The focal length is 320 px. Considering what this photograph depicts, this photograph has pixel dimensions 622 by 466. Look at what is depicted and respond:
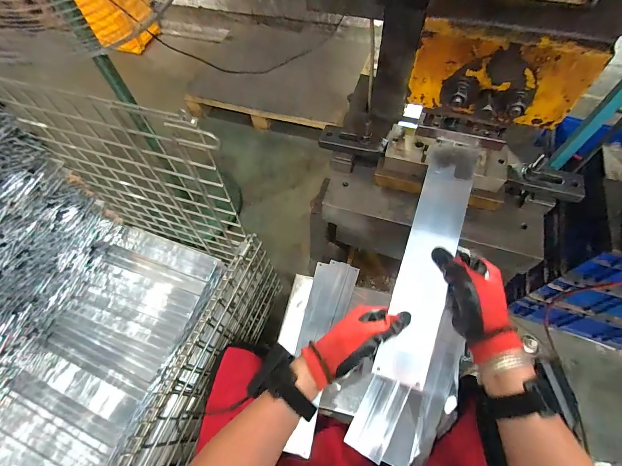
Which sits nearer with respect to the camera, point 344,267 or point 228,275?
point 344,267

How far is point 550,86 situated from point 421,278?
0.824 ft

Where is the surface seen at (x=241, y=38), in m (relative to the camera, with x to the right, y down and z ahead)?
(-0.369, -1.032, 1.710)

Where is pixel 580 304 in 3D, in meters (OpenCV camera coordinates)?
(0.838, 0.224, 1.005)

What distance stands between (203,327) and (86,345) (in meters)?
0.478

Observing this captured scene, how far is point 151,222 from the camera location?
94.4cm

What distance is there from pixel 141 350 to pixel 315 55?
143.3cm

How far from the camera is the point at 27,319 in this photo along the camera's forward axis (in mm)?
782

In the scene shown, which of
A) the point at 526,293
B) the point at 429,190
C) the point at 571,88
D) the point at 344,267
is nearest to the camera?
the point at 571,88

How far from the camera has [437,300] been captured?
1.355ft

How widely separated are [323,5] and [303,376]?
64.8cm

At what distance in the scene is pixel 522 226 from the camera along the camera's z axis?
0.540m

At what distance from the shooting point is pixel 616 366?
107.5 centimetres

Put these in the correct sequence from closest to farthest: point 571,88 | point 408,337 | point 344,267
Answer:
1. point 571,88
2. point 408,337
3. point 344,267

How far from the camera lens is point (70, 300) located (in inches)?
34.70

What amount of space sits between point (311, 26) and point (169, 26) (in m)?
0.940

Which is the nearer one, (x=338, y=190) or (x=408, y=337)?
(x=408, y=337)

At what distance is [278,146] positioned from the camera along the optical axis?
1573 mm

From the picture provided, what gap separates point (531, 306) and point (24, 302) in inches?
57.88

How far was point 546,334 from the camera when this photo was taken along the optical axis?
107.6 cm

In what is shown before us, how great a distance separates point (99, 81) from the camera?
3.417ft

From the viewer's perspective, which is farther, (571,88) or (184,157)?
(184,157)

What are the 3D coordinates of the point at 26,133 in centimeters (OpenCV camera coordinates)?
(-58.9, -20.7, 67.0)
